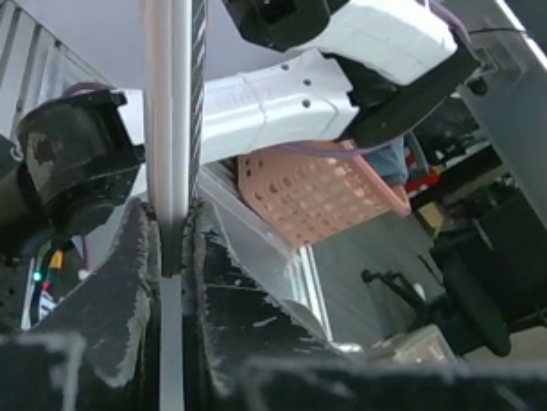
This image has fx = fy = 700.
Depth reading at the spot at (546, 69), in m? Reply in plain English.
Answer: In this image, the depth of the spot at (546, 69) is roughly 0.95 m.
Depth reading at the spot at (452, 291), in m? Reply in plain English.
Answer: In this image, the depth of the spot at (452, 291) is roughly 3.83 m.
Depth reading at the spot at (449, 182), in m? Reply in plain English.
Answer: In this image, the depth of the spot at (449, 182) is roughly 4.78 m.
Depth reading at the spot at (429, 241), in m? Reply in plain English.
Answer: In this image, the depth of the spot at (429, 241) is roughly 5.00 m.
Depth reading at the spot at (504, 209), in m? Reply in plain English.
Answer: In this image, the depth of the spot at (504, 209) is roughly 4.35 m.
